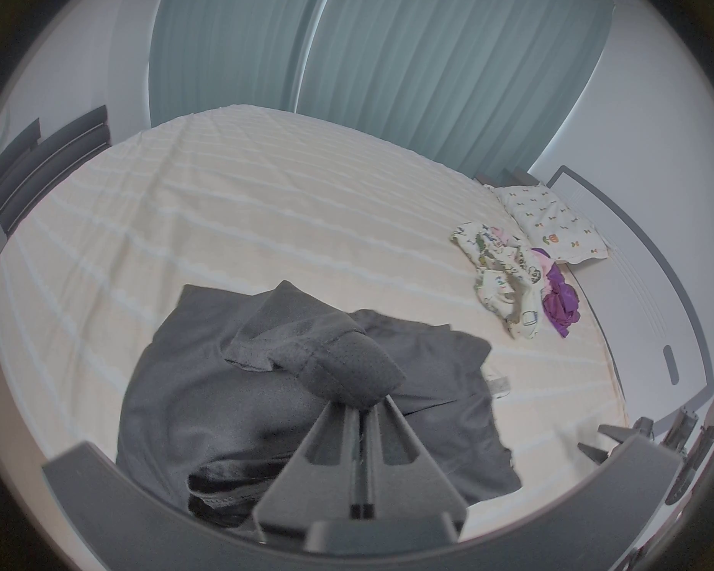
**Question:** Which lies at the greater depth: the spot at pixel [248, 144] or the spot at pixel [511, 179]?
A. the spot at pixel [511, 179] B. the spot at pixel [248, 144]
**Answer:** A

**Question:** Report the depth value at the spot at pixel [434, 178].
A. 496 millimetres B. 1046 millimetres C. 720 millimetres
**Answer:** C

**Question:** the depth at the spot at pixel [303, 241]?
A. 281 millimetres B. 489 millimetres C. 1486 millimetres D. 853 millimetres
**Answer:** A

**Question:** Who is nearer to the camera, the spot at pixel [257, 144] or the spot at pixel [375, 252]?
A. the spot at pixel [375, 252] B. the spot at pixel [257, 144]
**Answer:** A

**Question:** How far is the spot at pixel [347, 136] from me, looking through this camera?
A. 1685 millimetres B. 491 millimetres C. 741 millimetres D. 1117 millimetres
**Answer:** C

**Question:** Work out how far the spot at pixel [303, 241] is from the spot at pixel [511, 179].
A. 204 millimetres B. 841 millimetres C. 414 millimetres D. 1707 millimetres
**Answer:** D

